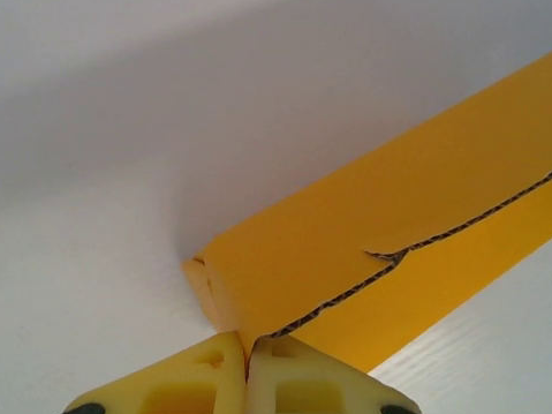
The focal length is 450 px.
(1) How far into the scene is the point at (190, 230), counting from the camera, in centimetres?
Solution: Roughly 21.7 centimetres.
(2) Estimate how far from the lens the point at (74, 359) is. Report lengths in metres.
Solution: Roughly 0.202 metres.
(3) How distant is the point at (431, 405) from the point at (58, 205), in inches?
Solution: Roughly 8.4 inches.
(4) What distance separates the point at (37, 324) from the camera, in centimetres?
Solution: Roughly 19.9 centimetres.
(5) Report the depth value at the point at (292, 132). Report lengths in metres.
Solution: Roughly 0.230 metres.
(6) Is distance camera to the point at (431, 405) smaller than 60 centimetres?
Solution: Yes.
